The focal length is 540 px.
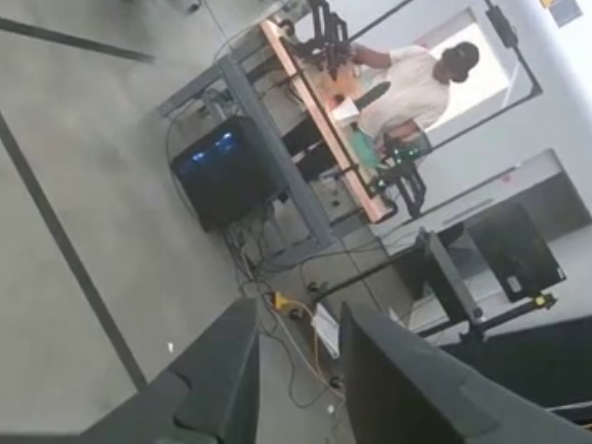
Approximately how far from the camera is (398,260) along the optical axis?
372.1 centimetres

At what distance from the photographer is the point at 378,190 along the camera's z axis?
3282 millimetres

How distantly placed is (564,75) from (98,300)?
325.0 centimetres

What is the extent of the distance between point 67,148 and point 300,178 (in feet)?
4.260

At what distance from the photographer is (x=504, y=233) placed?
10.897 feet

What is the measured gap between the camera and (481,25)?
3649mm

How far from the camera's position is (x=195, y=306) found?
2.624 meters

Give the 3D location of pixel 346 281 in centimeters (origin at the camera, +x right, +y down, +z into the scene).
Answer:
(35.5, 43.8, 395.4)

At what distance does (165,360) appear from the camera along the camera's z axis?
85.62 inches

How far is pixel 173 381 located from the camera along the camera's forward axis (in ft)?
0.222

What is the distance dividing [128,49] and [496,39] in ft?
7.765

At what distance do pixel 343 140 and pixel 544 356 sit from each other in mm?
2305

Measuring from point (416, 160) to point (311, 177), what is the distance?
0.777m

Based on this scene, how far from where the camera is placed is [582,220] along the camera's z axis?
3851mm

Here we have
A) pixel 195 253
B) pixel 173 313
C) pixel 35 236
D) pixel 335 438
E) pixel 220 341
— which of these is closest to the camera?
pixel 220 341

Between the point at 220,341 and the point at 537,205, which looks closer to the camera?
the point at 220,341

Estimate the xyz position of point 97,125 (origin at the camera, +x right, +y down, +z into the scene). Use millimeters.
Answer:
(-1008, -488, 2638)

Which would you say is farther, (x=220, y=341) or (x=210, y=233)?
(x=210, y=233)

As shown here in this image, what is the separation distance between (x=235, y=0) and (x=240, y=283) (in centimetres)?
243.5

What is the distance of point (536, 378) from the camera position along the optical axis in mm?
4075

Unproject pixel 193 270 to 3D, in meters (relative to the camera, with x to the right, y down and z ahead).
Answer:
(-0.542, 0.254, 2.778)

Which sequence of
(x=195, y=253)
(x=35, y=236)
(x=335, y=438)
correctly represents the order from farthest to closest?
(x=335, y=438) > (x=195, y=253) > (x=35, y=236)

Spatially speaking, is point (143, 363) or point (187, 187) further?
point (187, 187)
